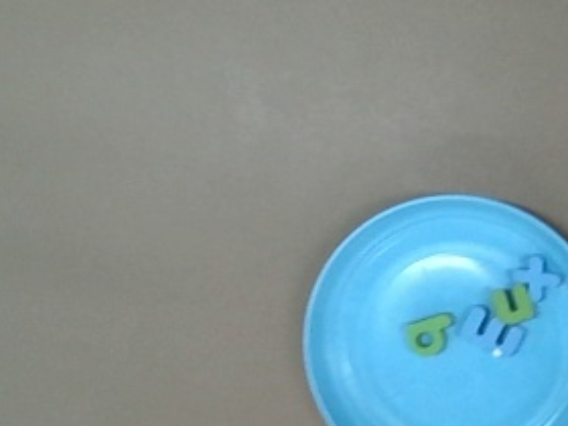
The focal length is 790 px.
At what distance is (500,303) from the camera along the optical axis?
19.49 inches

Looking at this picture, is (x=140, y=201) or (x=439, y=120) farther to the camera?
(x=140, y=201)

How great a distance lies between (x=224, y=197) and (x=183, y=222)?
0.04 metres

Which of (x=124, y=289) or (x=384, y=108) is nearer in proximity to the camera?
(x=384, y=108)

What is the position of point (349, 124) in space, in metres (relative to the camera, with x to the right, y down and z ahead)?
(0.045, -0.059, 0.535)

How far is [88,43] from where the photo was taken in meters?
0.60

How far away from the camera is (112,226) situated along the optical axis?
1.962ft

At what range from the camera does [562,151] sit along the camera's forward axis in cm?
48.9

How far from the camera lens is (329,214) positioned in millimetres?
543

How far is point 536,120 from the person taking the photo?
49.3cm

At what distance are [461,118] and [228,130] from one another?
0.535 ft

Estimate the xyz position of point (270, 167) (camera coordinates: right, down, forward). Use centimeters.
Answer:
(-0.8, -3.1, 55.5)

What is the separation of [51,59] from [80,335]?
0.671 ft

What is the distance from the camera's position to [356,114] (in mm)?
533

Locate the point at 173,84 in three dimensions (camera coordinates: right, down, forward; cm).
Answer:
(-7.6, -9.0, 57.7)

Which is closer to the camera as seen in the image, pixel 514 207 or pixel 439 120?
pixel 514 207

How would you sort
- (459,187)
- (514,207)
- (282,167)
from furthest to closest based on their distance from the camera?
(282,167), (459,187), (514,207)

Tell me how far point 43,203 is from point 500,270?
0.34m

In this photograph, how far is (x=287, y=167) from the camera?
551mm

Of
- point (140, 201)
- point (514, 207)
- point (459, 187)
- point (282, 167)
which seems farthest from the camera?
point (140, 201)

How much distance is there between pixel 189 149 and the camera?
575 millimetres

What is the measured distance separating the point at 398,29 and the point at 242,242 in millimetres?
181

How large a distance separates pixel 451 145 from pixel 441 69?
0.161ft
